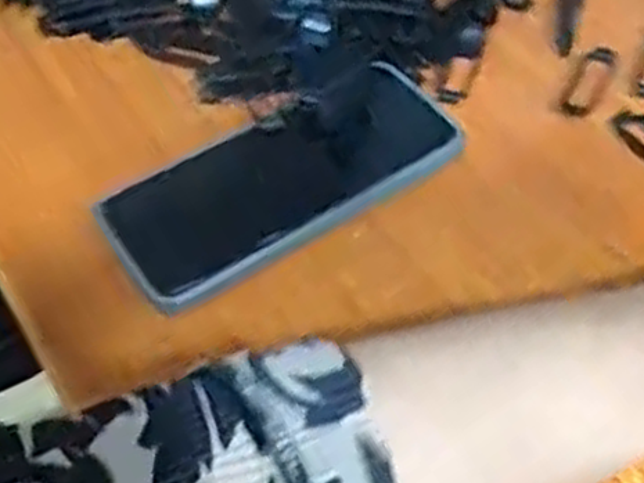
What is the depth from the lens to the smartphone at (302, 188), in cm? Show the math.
Edge pixels: (124, 268), (443, 110)
Real span parallel to the image plane ~ 16.5 cm
Span in the image = sqrt((443 - 124)**2 + (268 - 110)**2) = 356 px
Focal length ~ 1000 px
Depth = focal length * real span / span in the image = 1000 * 16.5 / 356 = 46.3 cm
